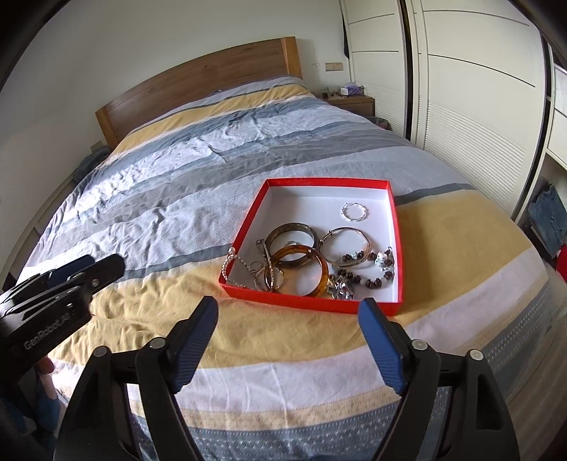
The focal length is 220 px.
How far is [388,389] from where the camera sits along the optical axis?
0.15 meters

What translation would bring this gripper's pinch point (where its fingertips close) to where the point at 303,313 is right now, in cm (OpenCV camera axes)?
(1.5, 4.1, 9.7)

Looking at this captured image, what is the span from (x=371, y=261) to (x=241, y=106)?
1312mm

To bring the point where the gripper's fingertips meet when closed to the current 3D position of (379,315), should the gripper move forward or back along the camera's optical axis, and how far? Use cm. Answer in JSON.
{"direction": "back", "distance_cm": 3.9}

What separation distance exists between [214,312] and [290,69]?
6.287 ft

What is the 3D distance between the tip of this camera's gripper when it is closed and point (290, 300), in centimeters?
9.5

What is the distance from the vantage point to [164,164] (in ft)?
2.24

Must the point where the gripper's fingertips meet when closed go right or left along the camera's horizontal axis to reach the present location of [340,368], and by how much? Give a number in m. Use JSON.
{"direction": "right", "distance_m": 0.047}

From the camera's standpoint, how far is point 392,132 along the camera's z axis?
1.827 ft

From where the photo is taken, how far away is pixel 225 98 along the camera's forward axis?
1.21m

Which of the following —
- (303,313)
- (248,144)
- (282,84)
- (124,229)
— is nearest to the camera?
(303,313)

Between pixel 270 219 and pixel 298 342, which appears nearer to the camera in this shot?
pixel 298 342

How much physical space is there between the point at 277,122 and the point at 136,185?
58.2cm

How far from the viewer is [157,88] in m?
1.21

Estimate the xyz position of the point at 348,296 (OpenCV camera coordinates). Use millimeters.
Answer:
(66, 61, 229)

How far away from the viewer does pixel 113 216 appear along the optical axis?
0.48m

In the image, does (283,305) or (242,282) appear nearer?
(283,305)

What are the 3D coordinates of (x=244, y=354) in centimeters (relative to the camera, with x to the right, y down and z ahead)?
(-4.7, 11.9, 20.4)

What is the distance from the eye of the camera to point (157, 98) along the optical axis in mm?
1268

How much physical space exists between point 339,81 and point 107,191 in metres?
1.98

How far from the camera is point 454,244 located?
0.796 ft

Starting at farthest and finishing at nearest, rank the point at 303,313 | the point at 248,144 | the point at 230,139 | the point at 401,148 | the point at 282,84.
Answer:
the point at 282,84, the point at 230,139, the point at 248,144, the point at 401,148, the point at 303,313

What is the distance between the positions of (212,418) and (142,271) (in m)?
0.27

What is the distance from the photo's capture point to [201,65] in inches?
47.16

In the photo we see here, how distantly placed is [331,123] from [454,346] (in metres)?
0.70

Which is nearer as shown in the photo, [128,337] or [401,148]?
[128,337]

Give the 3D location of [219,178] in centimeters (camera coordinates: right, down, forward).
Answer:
(-15.9, -14.4, 47.1)
